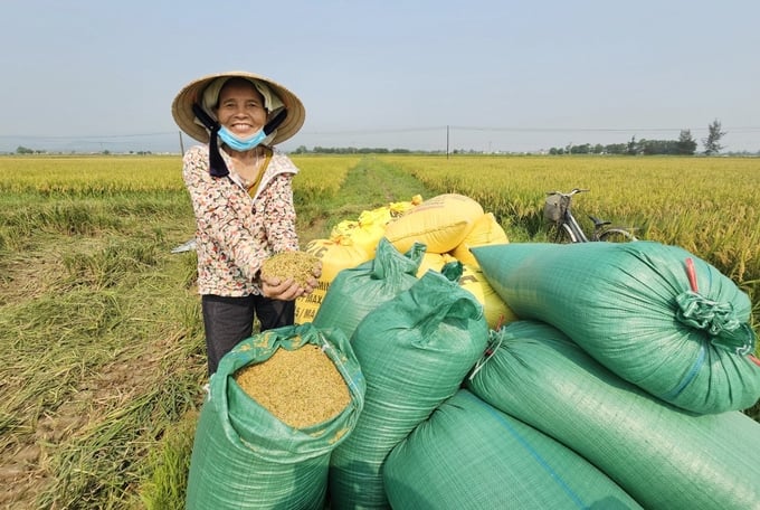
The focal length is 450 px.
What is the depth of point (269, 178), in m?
1.655
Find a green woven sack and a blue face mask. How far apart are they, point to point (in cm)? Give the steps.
Green woven sack: at (637, 315), depth ≈ 121.2 cm
Blue face mask: at (239, 142), depth ≈ 156.0 cm
Difference across the image ≈ 130.6 cm
Depth difference = 156.0 − 121.2 = 34.8 cm
Distance = √(difference across the image² + depth difference²) = √(130.6² + 34.8²) = 135.2 cm
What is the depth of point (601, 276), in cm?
130.5
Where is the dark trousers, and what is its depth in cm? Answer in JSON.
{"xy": [239, 321], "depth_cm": 178.5}
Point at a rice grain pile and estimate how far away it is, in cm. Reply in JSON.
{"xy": [296, 386], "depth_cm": 115.4}
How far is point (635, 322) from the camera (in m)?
1.207
